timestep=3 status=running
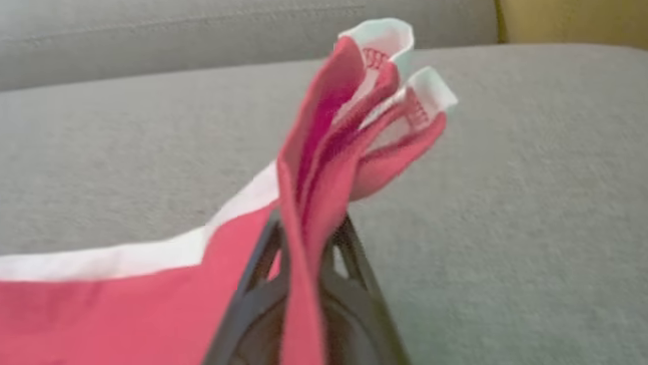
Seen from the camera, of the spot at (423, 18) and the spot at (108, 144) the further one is the spot at (423, 18).
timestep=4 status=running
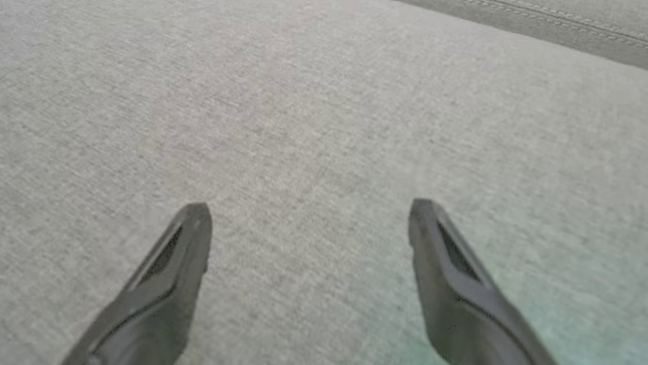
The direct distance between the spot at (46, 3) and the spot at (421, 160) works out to 19.5 centimeters.
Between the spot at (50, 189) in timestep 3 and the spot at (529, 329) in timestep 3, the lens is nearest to the spot at (529, 329) in timestep 3.
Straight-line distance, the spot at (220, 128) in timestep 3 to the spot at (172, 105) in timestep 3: 4.4 centimeters.
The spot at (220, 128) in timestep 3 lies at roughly 28.2 centimeters from the camera.
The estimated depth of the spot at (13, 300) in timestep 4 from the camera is 10.6 centimeters.
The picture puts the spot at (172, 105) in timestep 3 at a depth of 30.4 centimeters.
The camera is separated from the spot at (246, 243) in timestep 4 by 12.2 centimeters.
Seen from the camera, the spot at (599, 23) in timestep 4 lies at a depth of 38.5 centimeters.
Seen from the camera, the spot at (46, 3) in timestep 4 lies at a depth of 22.7 centimeters.
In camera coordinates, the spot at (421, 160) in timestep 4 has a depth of 15.2 centimeters.
